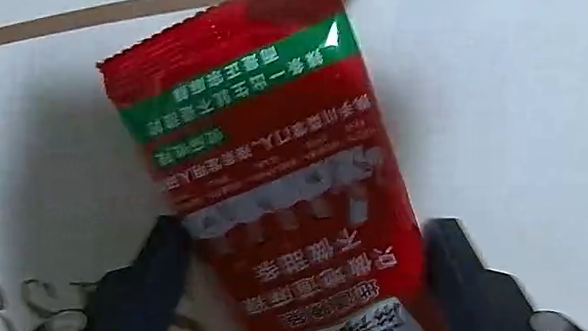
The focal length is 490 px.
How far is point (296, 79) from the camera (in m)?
0.099
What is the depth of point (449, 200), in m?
0.115
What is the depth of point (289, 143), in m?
0.101
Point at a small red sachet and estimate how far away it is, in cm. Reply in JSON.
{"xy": [255, 118], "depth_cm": 10.0}
